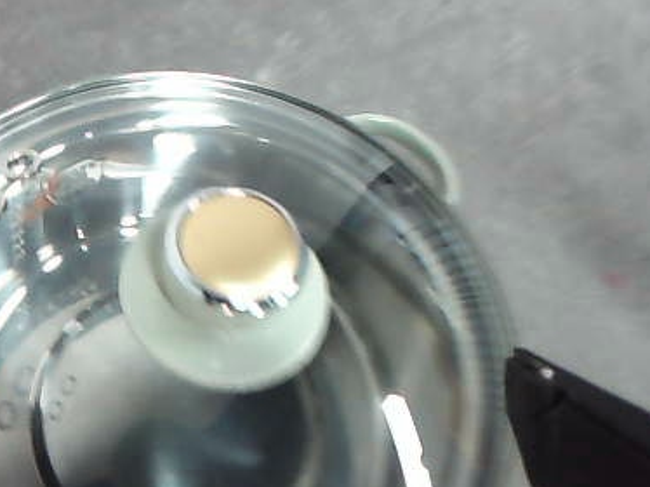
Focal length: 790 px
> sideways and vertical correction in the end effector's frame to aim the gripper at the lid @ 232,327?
0.3 centimetres to the left and 4.6 centimetres down
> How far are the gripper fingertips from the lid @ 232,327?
11.3 centimetres
